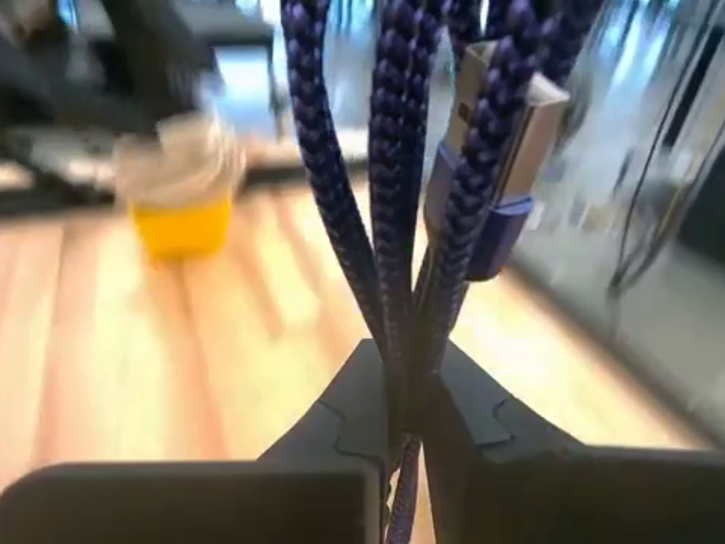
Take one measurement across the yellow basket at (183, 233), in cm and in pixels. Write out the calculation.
Physical size: about 10.1 cm
Edge pixels: (140, 234), (228, 224)
Size in the image = sqrt((228 - 140)^2 + (234 - 224)^2) = 89 px
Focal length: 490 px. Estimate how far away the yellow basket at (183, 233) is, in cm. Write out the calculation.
Depth = focal length * physical size / size in the image = 490 * 10.1 / 89 = 55.6 cm
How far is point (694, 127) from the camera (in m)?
3.012
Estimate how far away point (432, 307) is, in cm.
8.0
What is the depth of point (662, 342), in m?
1.876
